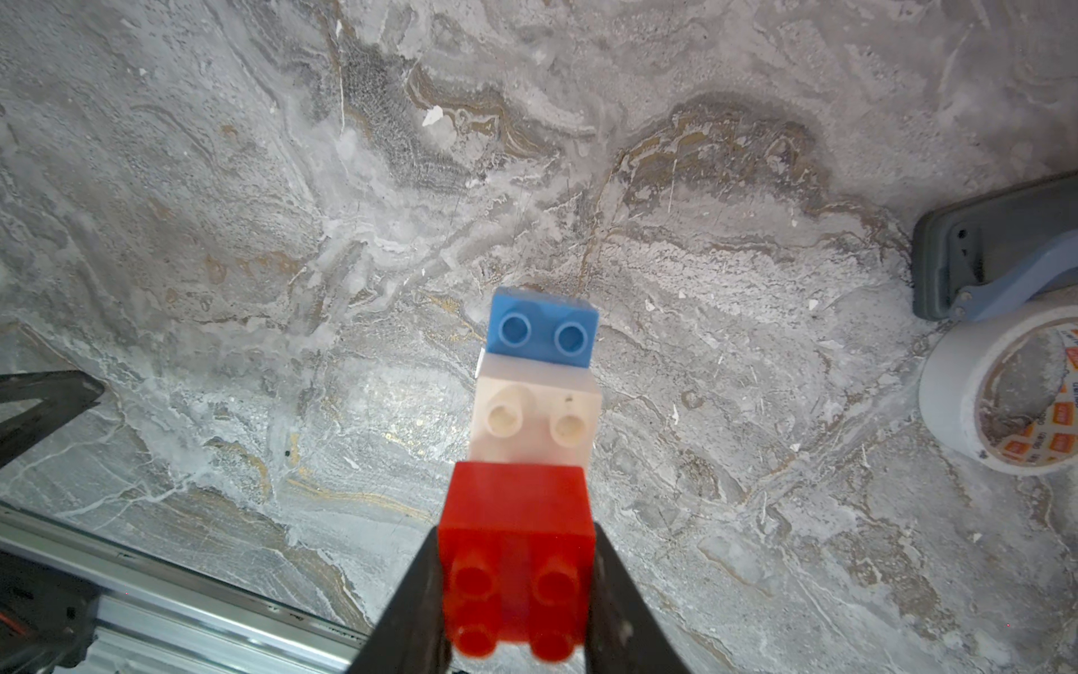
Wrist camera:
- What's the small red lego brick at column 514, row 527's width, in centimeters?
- Around 3.1cm.
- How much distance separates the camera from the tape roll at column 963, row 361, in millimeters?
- Around 213mm.
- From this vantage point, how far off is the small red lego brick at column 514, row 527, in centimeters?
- Around 7.5cm.
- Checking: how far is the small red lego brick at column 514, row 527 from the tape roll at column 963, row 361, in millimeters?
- Around 290mm.
